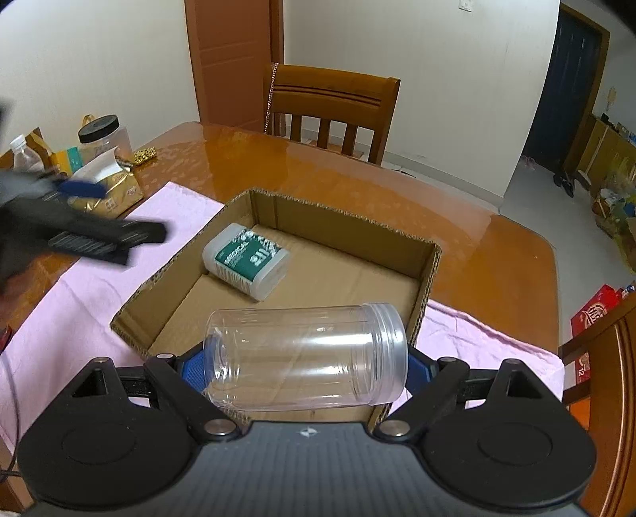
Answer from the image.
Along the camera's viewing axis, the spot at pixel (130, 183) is forty-four centimetres out.
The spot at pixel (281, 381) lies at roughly eleven centimetres from the camera.
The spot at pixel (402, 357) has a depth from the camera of eleven centimetres.
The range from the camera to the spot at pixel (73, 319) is thirty-one centimetres.
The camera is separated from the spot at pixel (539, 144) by two hundred thirty-three centimetres.
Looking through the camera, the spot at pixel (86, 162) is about forty-four centimetres away.
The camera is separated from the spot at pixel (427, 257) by thirty-two centimetres.
